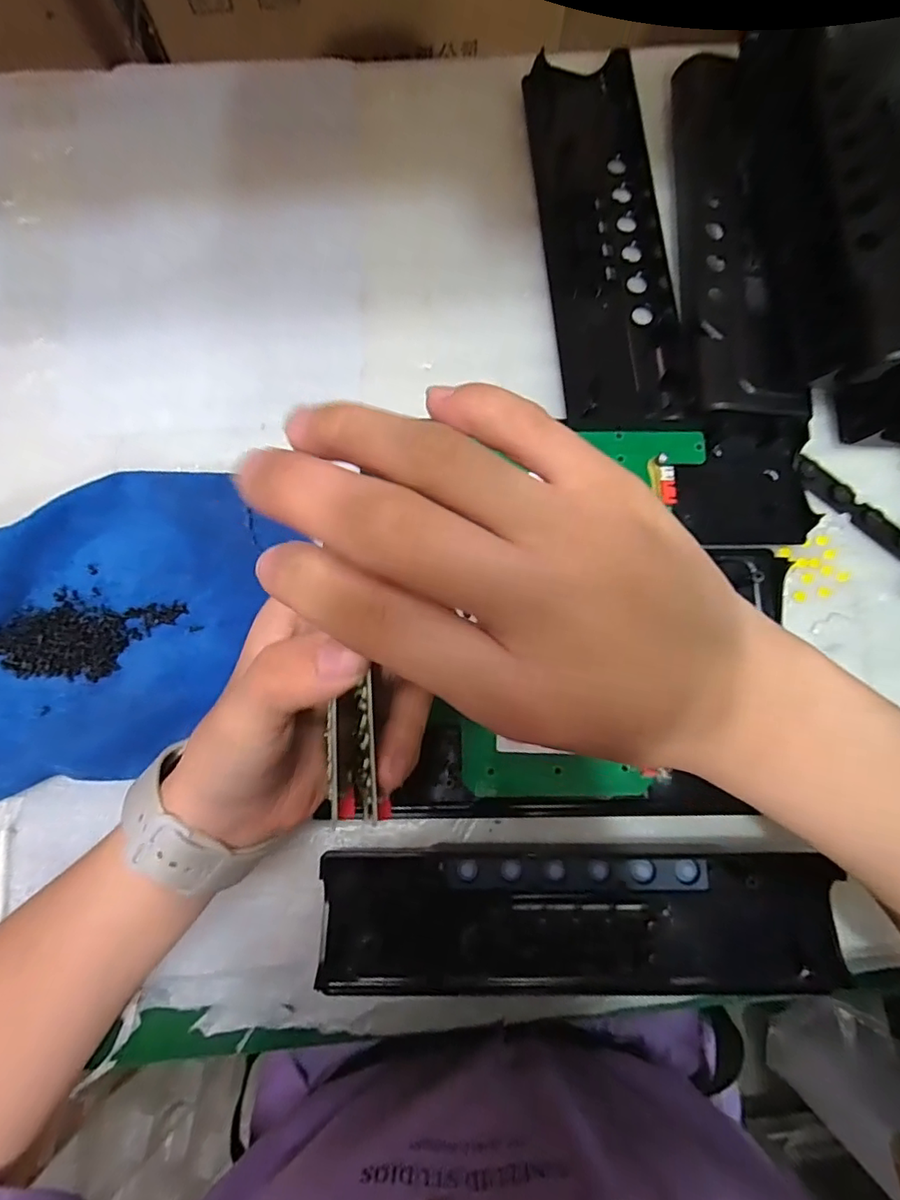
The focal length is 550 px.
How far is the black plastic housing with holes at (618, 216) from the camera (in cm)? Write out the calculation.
Edges: (581, 73), (633, 431)
Physical size ≈ 22.1 cm
Size in pixels = √((633 − 581)² + (431 − 73)²) = 362 px
Distance = focal length × physical size ÷ size in pixels = 550 × 22.1 ÷ 362 = 33.6 cm
